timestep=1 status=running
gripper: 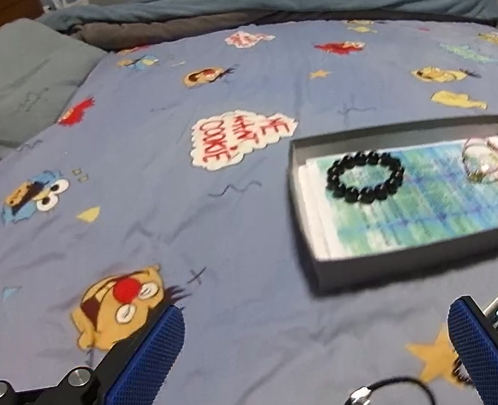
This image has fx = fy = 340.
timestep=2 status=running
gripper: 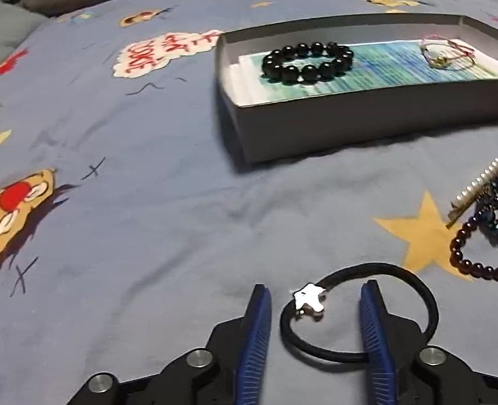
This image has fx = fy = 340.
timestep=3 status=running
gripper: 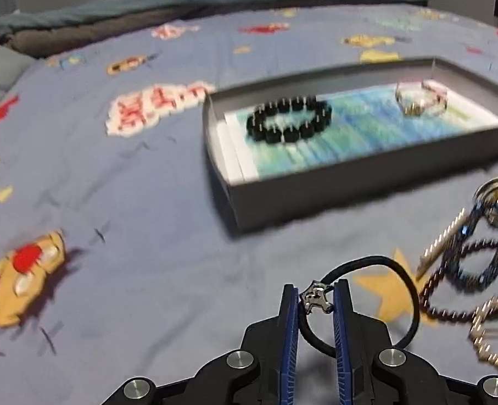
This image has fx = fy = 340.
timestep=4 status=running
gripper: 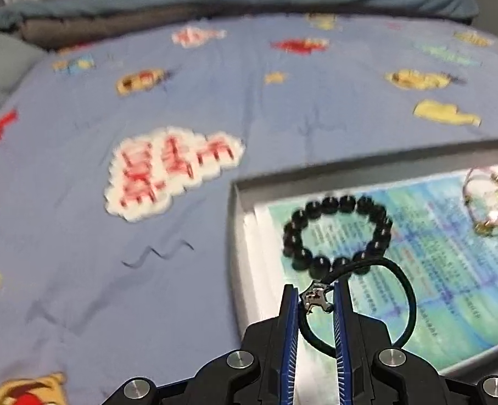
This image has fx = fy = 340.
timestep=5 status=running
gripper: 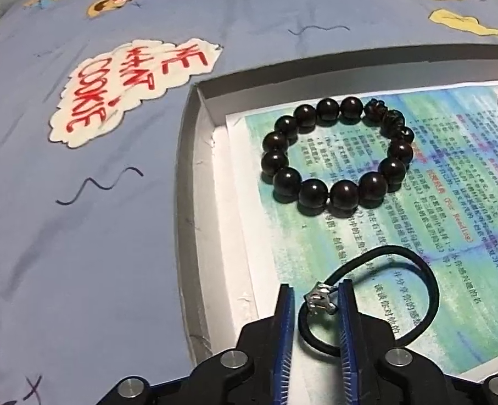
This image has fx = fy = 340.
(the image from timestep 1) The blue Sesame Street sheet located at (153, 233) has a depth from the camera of 342 millimetres.
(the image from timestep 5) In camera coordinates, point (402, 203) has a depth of 155 millimetres.
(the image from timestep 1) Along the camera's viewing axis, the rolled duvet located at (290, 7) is 1057 millimetres out.
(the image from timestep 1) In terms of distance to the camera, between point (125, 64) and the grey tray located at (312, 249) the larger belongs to point (125, 64).
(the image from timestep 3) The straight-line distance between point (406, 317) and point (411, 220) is 69 millimetres.
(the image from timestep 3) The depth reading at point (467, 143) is 209 millimetres.
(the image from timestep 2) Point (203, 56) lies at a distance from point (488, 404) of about 374 millimetres.
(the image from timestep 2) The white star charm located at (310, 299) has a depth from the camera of 123 millimetres.
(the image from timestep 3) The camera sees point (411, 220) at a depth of 194 millimetres.
